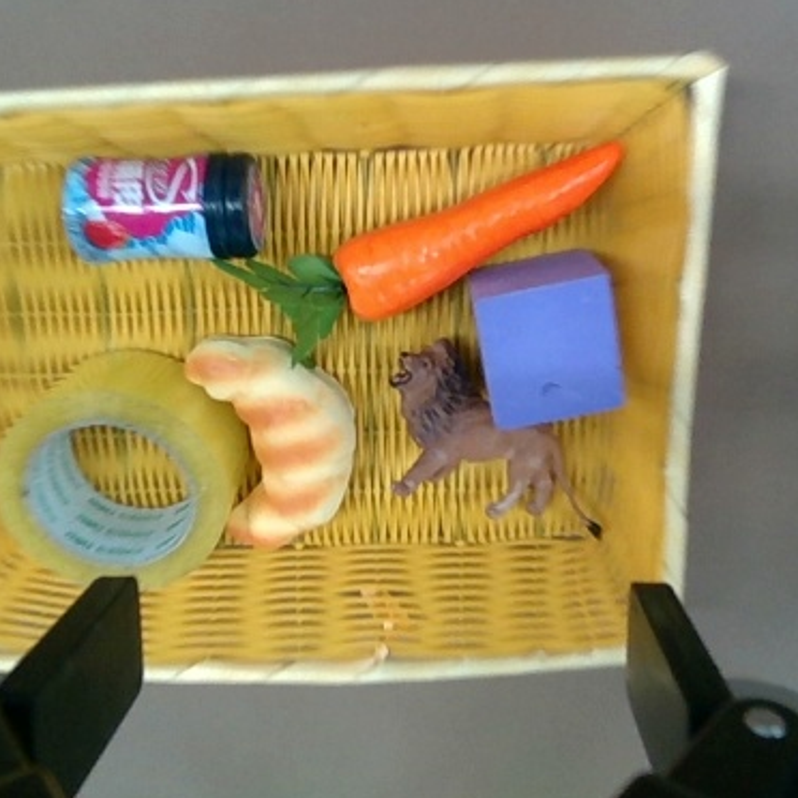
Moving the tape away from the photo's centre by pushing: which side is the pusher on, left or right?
right
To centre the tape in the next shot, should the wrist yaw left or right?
left
